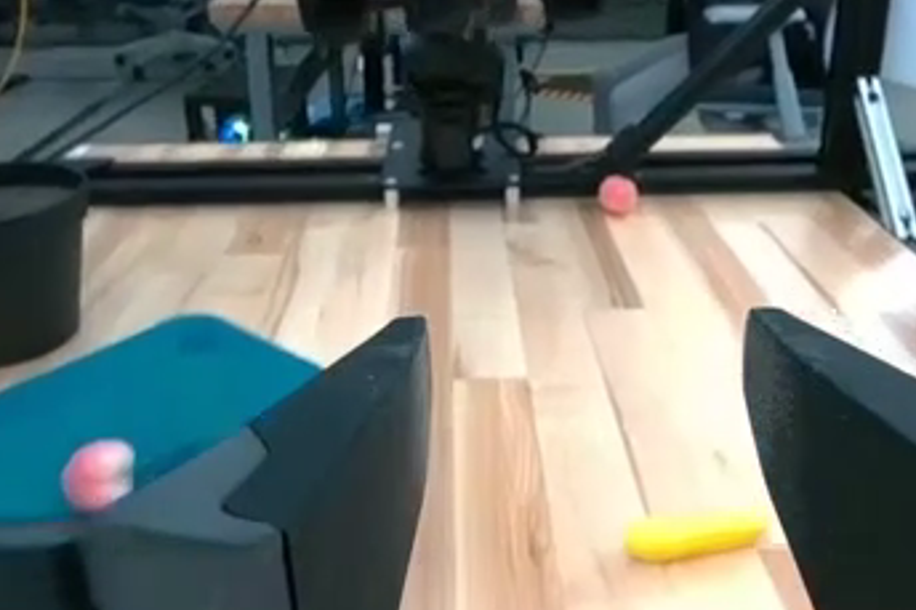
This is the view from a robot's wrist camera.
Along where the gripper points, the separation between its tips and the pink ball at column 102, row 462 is 228 mm.
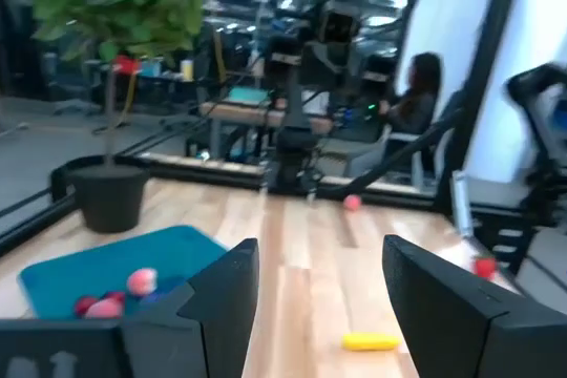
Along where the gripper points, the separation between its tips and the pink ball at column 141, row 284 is 233 mm.
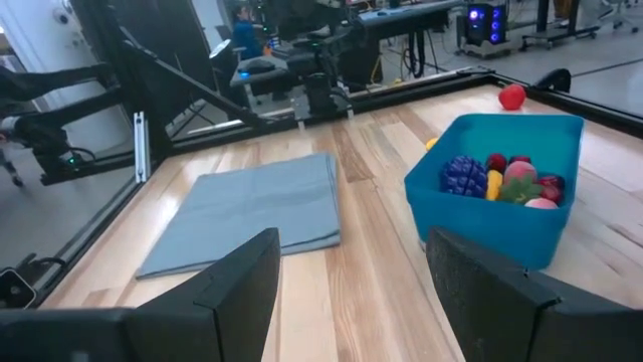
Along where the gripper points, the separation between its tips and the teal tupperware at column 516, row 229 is 122 mm.
